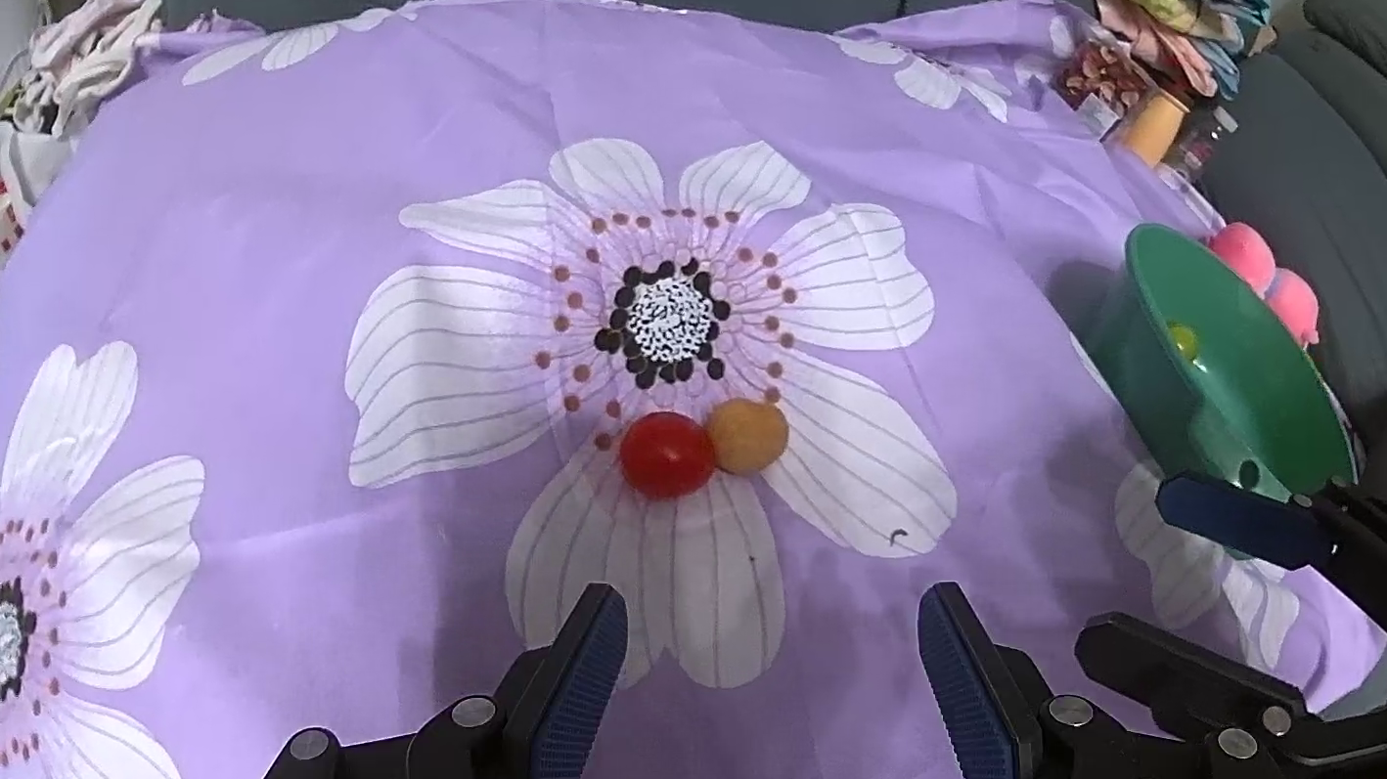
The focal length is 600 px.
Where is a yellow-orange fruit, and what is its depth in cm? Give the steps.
Location: (748, 435)
Edges: (713, 446), (787, 424)
Size in pixels = √((787 − 713)² + (446 − 424)²) = 77 px
Actual size ≈ 2.5 cm
Depth = focal length × actual size ÷ size in pixels = 600 × 2.5 ÷ 77 = 19.5 cm
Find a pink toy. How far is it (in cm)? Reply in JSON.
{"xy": [1263, 273], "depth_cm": 49.9}
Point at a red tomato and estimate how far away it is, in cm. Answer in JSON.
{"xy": [667, 454], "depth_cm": 17.9}
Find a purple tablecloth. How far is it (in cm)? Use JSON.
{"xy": [293, 178], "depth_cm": 19.6}
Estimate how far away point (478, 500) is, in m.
0.148
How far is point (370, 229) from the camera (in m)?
0.181
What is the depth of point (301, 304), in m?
0.168
